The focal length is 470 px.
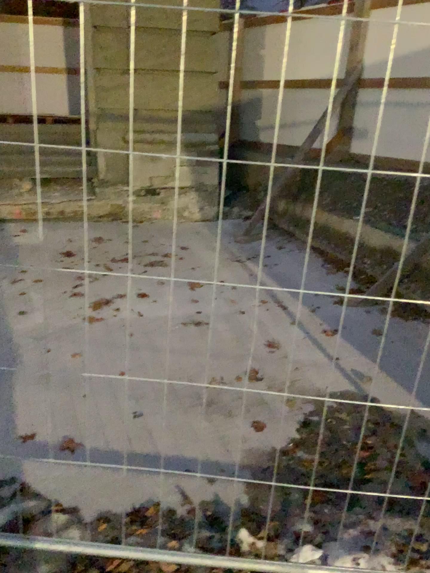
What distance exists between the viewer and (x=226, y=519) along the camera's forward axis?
6.09 feet

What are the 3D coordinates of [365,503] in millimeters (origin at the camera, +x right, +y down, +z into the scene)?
(618, 915, 1938)

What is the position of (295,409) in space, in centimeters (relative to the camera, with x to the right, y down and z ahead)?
(45, 71, 260)

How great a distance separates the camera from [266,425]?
8.02 feet

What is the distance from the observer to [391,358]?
3.18 metres

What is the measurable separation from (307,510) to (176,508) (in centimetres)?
52

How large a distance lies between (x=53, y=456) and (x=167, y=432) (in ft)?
1.77

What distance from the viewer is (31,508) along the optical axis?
1854 mm

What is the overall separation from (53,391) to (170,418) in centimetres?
68

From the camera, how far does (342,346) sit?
3.26 metres

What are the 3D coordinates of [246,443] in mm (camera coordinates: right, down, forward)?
(158, 796, 2311)

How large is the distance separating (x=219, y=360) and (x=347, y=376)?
80 centimetres

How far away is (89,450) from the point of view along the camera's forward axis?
7.14ft

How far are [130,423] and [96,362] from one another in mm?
592

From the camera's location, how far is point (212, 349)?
10.2 ft

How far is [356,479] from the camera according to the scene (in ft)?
6.81

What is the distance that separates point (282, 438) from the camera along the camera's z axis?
235 centimetres
